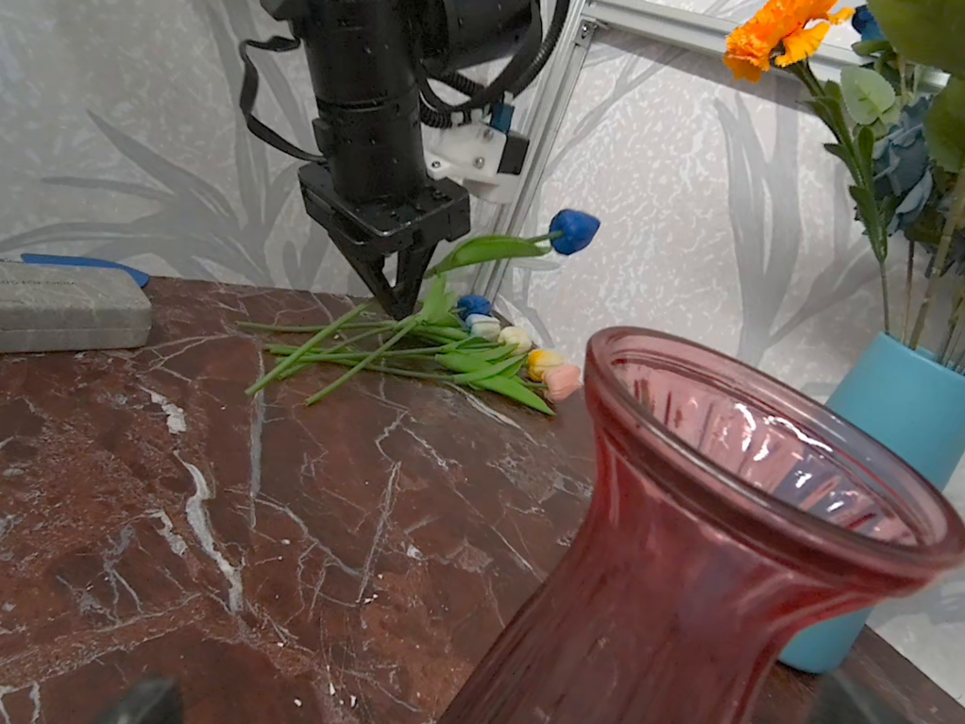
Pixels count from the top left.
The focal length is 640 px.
Horizontally, is the gripper to the left or right of the teal vase in the frame? Answer: left
For lining up with the orange marigold, which lateral direction is correct for the gripper? Answer: right
Measured from the teal vase, is the orange marigold up or down in the camera frame? Answer: up
